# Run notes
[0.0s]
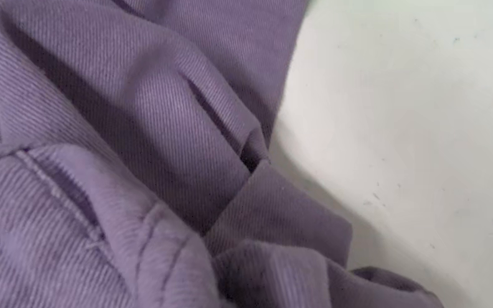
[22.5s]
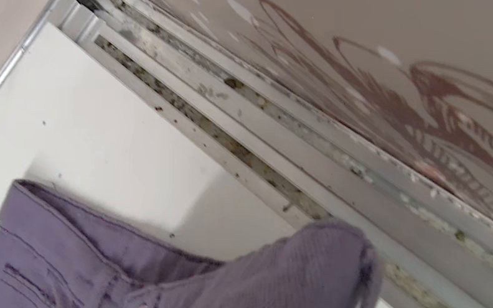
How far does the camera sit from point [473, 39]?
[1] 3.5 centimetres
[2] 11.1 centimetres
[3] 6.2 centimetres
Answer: [2] 11.1 centimetres
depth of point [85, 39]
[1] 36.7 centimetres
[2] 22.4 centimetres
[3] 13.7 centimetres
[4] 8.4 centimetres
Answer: [1] 36.7 centimetres
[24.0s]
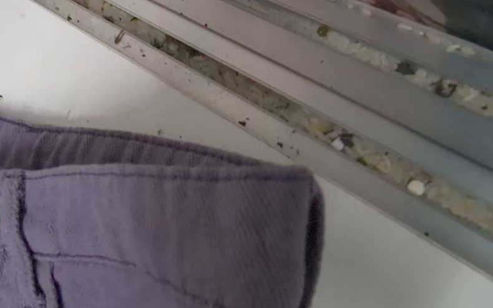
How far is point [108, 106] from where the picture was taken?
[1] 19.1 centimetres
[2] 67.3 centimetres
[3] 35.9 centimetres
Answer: [1] 19.1 centimetres
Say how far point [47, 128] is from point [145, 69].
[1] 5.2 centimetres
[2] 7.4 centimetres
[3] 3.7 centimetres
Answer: [1] 5.2 centimetres
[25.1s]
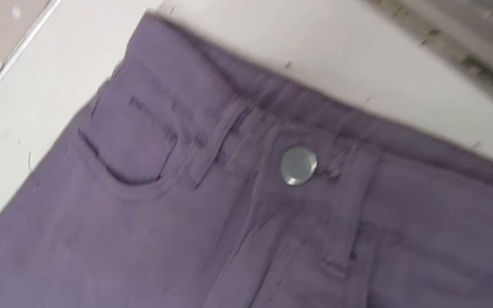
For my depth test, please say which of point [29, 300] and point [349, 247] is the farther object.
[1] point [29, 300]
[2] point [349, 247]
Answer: [1] point [29, 300]
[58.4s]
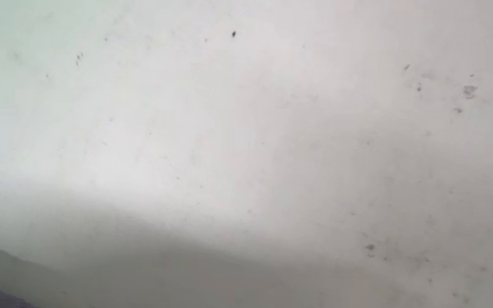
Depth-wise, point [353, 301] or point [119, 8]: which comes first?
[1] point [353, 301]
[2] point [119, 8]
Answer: [1] point [353, 301]
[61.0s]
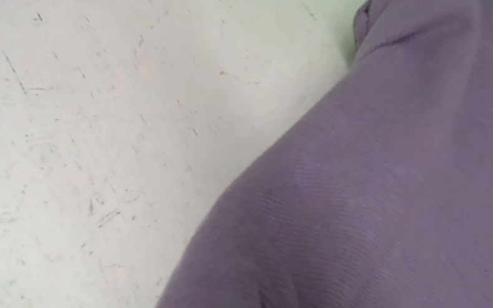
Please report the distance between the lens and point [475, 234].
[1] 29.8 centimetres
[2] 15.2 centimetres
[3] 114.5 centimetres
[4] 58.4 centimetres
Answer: [2] 15.2 centimetres
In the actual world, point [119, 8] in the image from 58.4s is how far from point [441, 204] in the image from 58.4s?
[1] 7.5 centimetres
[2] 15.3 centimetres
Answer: [2] 15.3 centimetres
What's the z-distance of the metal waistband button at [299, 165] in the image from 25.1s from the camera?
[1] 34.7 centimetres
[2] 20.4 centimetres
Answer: [2] 20.4 centimetres
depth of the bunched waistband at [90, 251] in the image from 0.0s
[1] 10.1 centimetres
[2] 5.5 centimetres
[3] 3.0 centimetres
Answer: [1] 10.1 centimetres
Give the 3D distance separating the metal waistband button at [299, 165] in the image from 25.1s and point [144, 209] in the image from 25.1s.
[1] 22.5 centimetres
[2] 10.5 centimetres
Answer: [2] 10.5 centimetres
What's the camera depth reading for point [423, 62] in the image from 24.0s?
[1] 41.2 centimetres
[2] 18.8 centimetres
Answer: [2] 18.8 centimetres
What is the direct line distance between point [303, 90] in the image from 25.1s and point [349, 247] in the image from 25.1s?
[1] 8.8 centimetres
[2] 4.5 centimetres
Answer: [1] 8.8 centimetres
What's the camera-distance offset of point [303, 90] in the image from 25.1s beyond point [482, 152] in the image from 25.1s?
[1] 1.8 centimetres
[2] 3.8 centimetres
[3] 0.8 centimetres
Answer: [2] 3.8 centimetres
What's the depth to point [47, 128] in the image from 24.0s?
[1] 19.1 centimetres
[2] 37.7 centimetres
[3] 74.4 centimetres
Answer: [1] 19.1 centimetres
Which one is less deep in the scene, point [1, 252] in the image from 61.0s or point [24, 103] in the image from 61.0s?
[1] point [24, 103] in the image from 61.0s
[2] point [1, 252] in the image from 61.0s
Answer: [2] point [1, 252] in the image from 61.0s
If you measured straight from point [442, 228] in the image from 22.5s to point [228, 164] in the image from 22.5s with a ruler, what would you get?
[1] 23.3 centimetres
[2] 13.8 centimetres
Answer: [2] 13.8 centimetres
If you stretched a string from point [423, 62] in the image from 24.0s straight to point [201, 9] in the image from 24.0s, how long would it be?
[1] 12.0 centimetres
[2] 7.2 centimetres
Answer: [1] 12.0 centimetres
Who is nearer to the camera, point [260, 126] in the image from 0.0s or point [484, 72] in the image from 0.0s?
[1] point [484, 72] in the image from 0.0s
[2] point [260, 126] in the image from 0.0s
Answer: [2] point [260, 126] in the image from 0.0s
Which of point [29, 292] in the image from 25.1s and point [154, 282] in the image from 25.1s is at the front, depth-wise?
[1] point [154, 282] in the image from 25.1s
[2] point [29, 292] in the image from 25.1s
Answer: [1] point [154, 282] in the image from 25.1s
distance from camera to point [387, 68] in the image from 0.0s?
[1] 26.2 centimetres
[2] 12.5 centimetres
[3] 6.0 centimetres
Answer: [1] 26.2 centimetres
